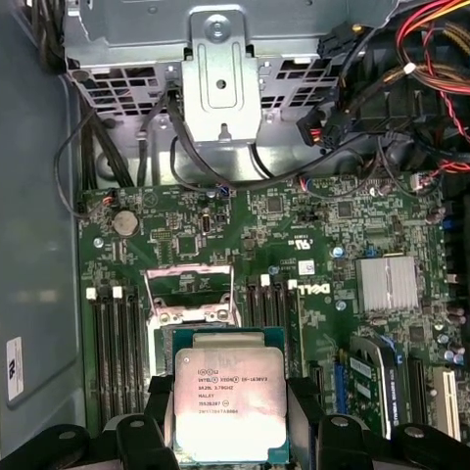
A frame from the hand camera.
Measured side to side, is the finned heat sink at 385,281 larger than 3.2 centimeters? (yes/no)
Yes
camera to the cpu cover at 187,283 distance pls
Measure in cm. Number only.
31.6
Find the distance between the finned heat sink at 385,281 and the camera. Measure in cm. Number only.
31.0
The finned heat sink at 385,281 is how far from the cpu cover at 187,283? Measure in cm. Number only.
15.9
